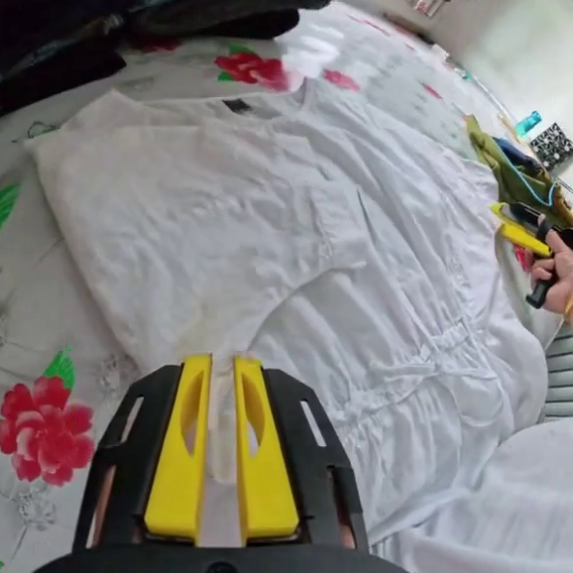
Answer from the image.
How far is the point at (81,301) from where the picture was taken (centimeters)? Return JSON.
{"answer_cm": 18.5}
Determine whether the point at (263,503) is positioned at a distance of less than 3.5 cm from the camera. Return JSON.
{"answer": false}
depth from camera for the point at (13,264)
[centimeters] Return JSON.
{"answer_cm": 17.0}
